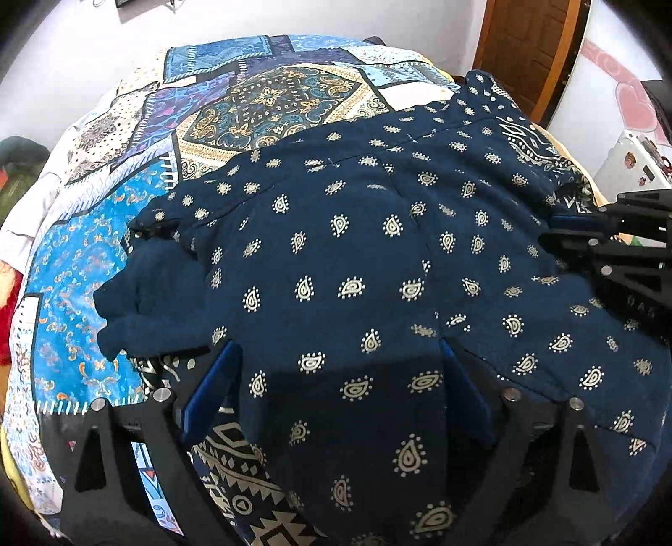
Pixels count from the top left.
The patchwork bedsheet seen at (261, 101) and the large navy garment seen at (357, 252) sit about 228 mm from each other.
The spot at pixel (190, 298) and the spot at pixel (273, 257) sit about 77 mm from each other.
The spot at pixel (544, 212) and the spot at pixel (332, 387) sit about 186 mm from each other.
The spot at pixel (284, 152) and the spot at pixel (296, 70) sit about 180 mm from each other.
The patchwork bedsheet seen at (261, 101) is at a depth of 230 mm.
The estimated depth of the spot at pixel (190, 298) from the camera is 156 mm.
